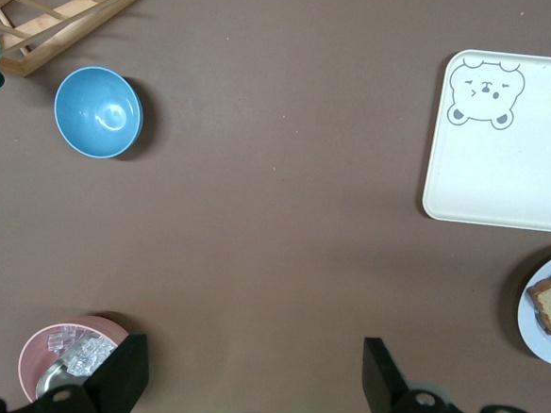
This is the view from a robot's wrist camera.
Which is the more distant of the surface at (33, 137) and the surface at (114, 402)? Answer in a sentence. The surface at (33, 137) lies farther out.
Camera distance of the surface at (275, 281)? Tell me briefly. 25.5 inches, roughly.
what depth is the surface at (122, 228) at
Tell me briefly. Roughly 25.4 inches.
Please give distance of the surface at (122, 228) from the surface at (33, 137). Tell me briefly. ~8.4 inches
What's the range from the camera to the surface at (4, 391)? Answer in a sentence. The camera is 28.1 inches from the surface at (4, 391).
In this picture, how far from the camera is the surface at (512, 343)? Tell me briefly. Maybe 25.3 inches.
